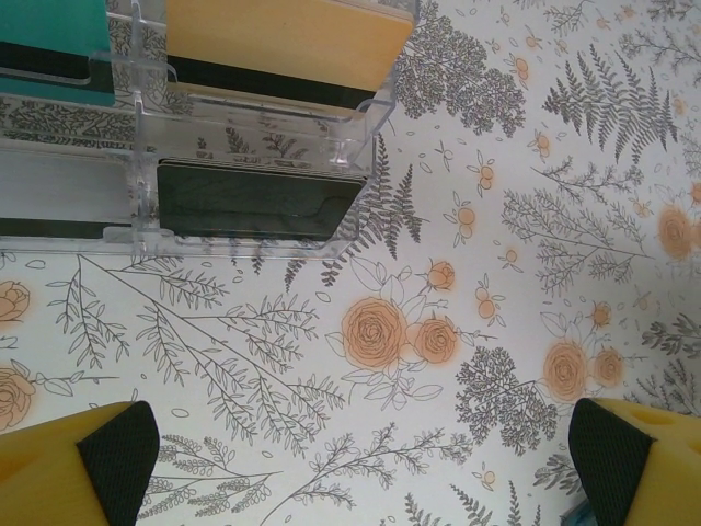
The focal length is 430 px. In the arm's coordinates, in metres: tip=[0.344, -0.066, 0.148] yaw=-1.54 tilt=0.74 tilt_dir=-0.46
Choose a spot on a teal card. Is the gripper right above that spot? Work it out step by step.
Teal card: at (49, 49)
Where the gripper would land: (257, 377)
Error right in the picture ≈ -0.084 m
Error up in the picture ≈ 0.115 m
Picture right, in the arm's axes = (cos(yaw), sin(yaw)) = (cos(-1.54), sin(-1.54)) = (0.031, -1.000)
Picture up, in the arm's axes = (-sin(yaw), cos(yaw)) = (1.000, 0.031)
Move = error right × picture right + error up × picture up = -0.084 × (0.031, -1.000) + 0.115 × (1.000, 0.031) = (0.112, 0.088) m
Target = tip + move = (0.344, -0.066) + (0.112, 0.088) = (0.456, 0.022) m
Length of the move = √(0.112² + 0.088²) = 0.142 m
Lined up (within 0.02 m)? 0.142 ≥ 0.02, so no
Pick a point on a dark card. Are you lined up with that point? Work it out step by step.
Dark card: at (257, 197)
Where the gripper would land: (257, 377)
Error right in the picture ≈ -0.009 m
Error up in the picture ≈ 0.080 m
Picture right, in the arm's axes = (cos(yaw), sin(yaw)) = (cos(-1.54), sin(-1.54)) = (0.031, -1.000)
Picture up, in the arm's axes = (-sin(yaw), cos(yaw)) = (1.000, 0.031)
Move = error right × picture right + error up × picture up = -0.009 × (0.031, -1.000) + 0.080 × (1.000, 0.031) = (0.080, 0.011) m
Target = tip + move = (0.344, -0.066) + (0.080, 0.011) = (0.424, -0.055) m
Length of the move = √(0.080² + 0.011²) = 0.081 m
Lined up (within 0.02 m)? 0.081 ≥ 0.02, so no
